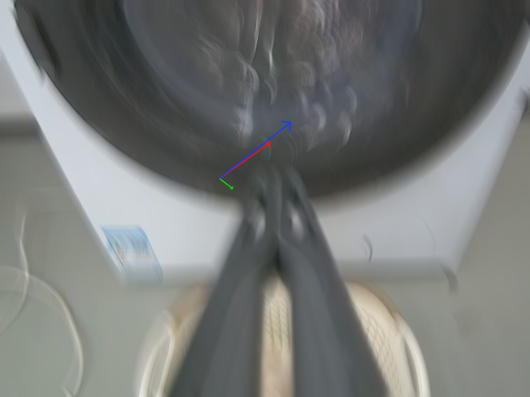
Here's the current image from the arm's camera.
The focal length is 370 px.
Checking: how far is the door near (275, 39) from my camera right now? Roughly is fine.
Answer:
403 mm or so.
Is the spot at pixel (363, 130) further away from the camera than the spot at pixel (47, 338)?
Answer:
no
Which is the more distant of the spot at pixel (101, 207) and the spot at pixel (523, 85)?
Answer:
the spot at pixel (101, 207)
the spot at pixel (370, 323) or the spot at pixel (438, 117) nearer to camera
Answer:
It's the spot at pixel (438, 117).
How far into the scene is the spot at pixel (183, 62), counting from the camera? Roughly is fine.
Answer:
Approximately 419 mm.
